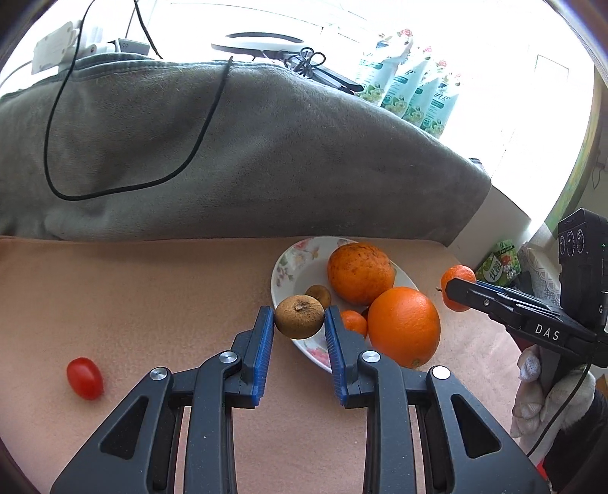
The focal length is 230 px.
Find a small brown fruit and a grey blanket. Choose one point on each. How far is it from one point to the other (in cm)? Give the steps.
Small brown fruit: at (298, 316), depth ~ 11.3 cm
Grey blanket: at (294, 157), depth ~ 19.6 cm
Difference across the image ~ 11.7 cm
Depth difference = 19.6 - 11.3 = 8.3 cm
Distance = sqrt(difference across the image**2 + depth difference**2) = sqrt(11.7**2 + 8.3**2) = 14.3 cm
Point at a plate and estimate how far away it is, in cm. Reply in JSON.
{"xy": [300, 268], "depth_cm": 24.5}
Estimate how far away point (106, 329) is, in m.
0.141
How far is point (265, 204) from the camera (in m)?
0.217
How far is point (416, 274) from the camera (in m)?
0.324
